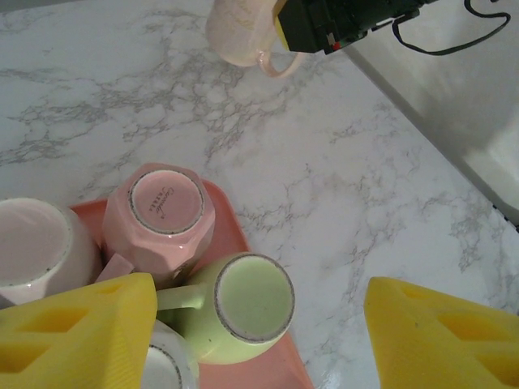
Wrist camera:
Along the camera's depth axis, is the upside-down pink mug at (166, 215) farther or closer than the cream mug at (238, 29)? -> closer
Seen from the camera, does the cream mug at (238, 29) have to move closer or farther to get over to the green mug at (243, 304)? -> closer
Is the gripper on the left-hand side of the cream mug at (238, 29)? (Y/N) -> N
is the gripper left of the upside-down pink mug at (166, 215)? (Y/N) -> N
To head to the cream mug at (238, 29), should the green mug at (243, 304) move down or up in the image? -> up
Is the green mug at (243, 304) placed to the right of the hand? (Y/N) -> N
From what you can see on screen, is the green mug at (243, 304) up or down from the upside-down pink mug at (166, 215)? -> down
